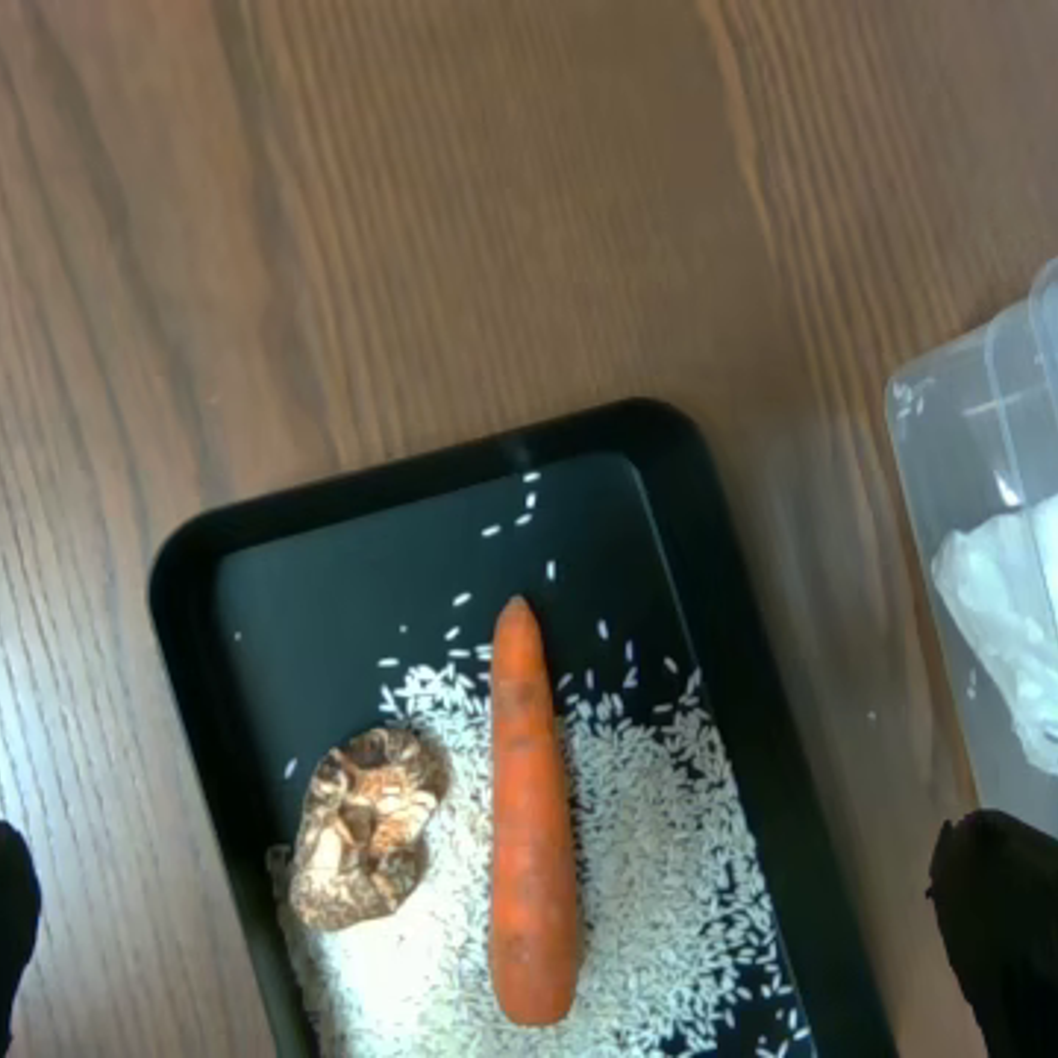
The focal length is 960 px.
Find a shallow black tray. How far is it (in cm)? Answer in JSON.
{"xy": [295, 577], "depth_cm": 32.2}
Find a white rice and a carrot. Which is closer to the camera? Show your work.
White rice: at (674, 897), depth ≈ 33.9 cm
Carrot: at (536, 886), depth ≈ 30.5 cm
Depths: 30.5 < 33.9
Closer: carrot
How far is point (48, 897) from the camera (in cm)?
29.7
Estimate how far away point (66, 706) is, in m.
0.30
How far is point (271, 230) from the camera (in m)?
0.34
